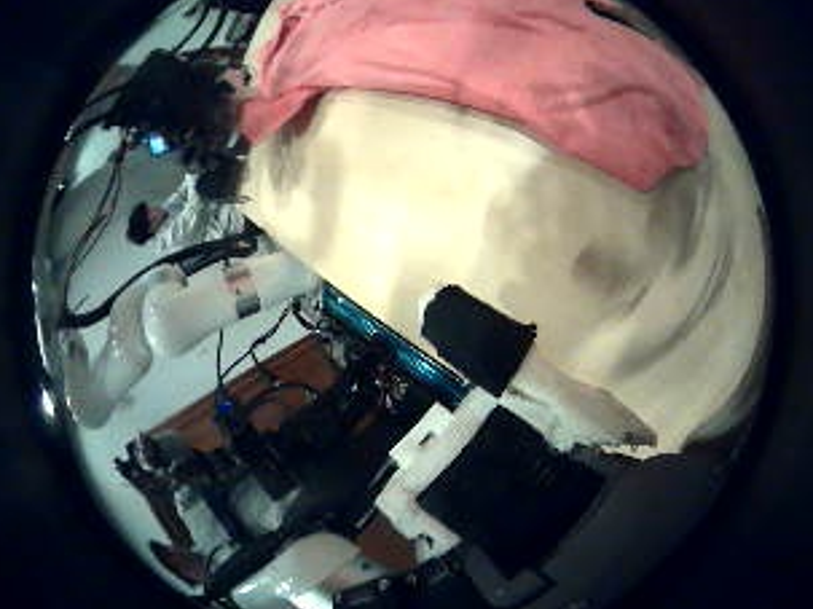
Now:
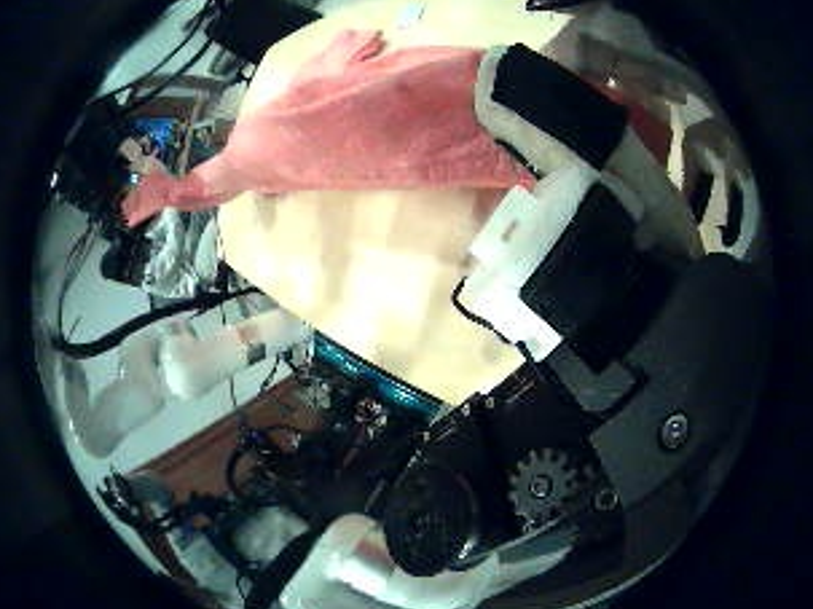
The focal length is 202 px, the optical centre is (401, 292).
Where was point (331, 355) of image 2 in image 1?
[343, 310]
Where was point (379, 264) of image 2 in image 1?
[395, 167]
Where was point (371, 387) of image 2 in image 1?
[390, 352]
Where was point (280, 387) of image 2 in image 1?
[307, 341]
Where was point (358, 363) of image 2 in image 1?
[371, 321]
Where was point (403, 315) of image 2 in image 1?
[431, 249]
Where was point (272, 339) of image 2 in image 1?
[268, 288]
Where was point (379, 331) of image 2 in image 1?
[394, 275]
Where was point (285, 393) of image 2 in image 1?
[312, 347]
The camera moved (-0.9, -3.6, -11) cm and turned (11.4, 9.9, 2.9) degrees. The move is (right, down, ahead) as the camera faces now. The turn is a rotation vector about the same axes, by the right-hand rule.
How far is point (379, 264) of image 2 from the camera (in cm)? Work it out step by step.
In image 1: (395, 167)
Lens distortion: too large to triangulate
Depth ≈ 28.6 cm
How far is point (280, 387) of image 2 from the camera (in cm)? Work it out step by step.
In image 1: (307, 341)
Lens distortion: too large to triangulate
Depth ≈ 139.7 cm
